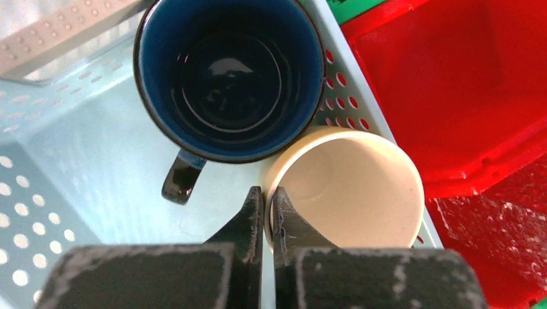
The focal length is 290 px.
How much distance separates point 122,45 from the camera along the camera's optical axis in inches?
6.05

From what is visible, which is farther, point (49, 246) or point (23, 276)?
point (49, 246)

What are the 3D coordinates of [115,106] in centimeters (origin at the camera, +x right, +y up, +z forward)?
(-11.1, 3.4, 20.2)

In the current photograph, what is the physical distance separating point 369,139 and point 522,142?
12.4 centimetres

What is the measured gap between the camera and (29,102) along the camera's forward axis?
155mm

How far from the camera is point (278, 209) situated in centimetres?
10.7

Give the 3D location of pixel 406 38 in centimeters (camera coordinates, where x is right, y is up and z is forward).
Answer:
(10.9, 9.5, 23.5)

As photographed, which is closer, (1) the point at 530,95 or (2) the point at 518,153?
(2) the point at 518,153

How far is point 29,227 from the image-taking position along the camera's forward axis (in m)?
0.167

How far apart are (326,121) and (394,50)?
3.46 inches

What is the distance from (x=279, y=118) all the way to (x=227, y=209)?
3.87 inches

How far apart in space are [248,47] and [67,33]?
9.0 cm

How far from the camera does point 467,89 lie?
0.836ft

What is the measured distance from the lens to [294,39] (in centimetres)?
15.0

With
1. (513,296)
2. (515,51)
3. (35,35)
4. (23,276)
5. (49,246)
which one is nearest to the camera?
(35,35)

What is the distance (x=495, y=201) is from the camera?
0.200 meters

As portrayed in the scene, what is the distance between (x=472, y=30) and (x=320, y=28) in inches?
7.25

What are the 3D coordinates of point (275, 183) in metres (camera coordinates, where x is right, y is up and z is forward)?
(0.001, -0.013, 0.127)

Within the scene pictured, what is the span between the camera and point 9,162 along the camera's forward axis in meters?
0.179

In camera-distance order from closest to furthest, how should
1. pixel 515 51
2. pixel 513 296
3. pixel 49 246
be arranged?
1. pixel 49 246
2. pixel 513 296
3. pixel 515 51

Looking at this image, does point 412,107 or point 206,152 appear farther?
point 412,107

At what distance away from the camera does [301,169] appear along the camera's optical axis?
19.4 cm

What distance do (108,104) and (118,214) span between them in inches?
3.18
